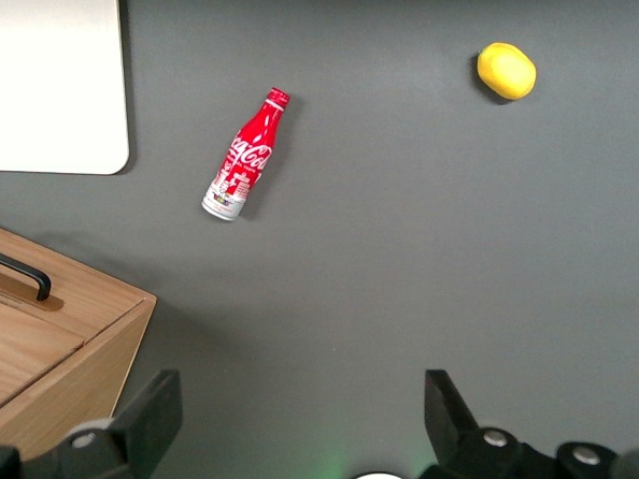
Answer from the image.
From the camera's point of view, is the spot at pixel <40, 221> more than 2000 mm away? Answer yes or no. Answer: No.
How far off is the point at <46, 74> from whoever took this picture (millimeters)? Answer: I'd estimate 571 mm.
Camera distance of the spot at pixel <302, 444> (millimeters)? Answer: I'd say 693 mm.
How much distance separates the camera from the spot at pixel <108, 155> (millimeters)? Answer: Depth: 593 mm.
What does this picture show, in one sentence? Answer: It shows a gripper's view of a grey surface with a Coca-Cola bottle, a yellow lemon-like object, a wooden box with a black handle and part of a white panel.
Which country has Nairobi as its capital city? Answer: Nairobi is the capital of Kenya.
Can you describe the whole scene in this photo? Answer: A red Coca-Cola bottle lies on a plain grey surface, with a yellow lemon-like object towards the upper right. A white panel with a rounded corner fills the upper left, and a wooden box with a black handle sits below it. Dark gripper fingers reach in from the bottom edge.
